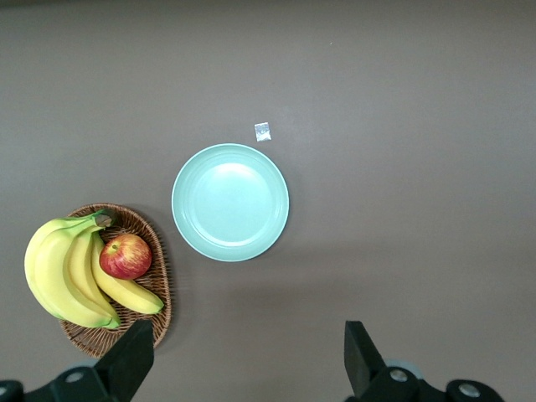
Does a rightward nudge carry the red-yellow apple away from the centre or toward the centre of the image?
toward the centre
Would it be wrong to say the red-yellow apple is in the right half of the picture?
yes
